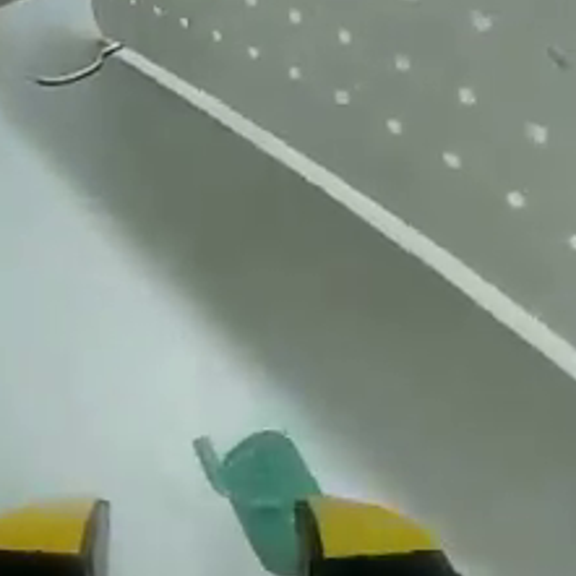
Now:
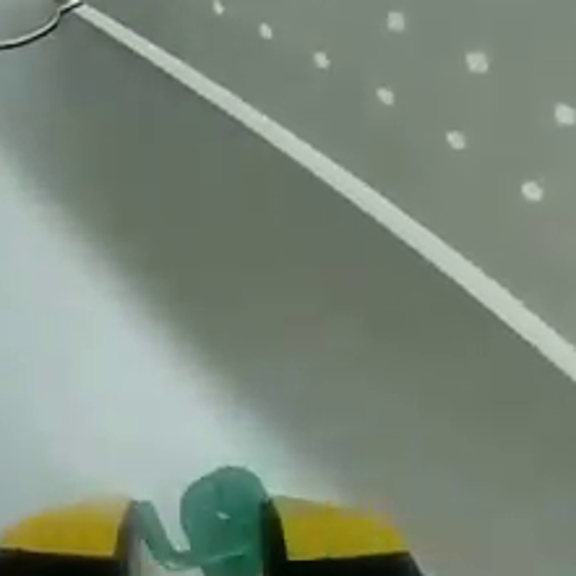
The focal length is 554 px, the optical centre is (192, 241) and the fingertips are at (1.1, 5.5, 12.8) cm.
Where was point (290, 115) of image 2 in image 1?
[314, 147]
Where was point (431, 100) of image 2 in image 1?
[432, 128]
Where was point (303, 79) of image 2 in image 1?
[326, 114]
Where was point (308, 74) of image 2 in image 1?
[330, 109]
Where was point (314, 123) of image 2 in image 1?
[335, 153]
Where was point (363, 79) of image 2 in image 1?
[377, 113]
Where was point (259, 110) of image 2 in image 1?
[285, 142]
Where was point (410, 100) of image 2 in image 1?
[415, 128]
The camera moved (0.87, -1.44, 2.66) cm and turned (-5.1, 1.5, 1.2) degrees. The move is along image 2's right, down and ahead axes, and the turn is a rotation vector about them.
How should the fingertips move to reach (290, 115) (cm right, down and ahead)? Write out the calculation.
Match in image 1: (314, 147)
Lens distortion: small
With the camera's turn undone = (314, 147) rotated by (5.1, -1.5, -1.2) degrees = (299, 94)
Parallax in y = 94 - 115 = -21 px
Pixels from centre = 94 - 241 = -147 px
Depth = (focal length * move down - pixels from centre * move ahead) / parallax = (554 * (-1.44) - (-147) * 2.66) / (-21) = (-797.76 - (-391.02)) / (-21) = -406.74 / (-21) = 19.4 cm
Right of the camera: about 3.6 cm
Down from the camera: about -4.6 cm
From the fingertips = (right, down, depth) - fingertips = (3.6, -4.6, 19.4) - (1.1, 5.5, 12.8) = (2.5, -10.1, 6.6) cm
Is that point where the fingertips would close? no
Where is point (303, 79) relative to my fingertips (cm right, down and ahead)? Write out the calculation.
Match in image 1: (326, 114)
Lens distortion: too large to triangulate
Estimated depth: about 17.8 cm
Right of the camera: about 3.8 cm
Down from the camera: about -5.5 cm
From the fingertips = (right, down, depth) - fingertips = (3.8, -5.5, 17.8) - (1.1, 5.5, 12.8) = (2.7, -11.0, 5.0) cm
Is that point where the fingertips would close? no
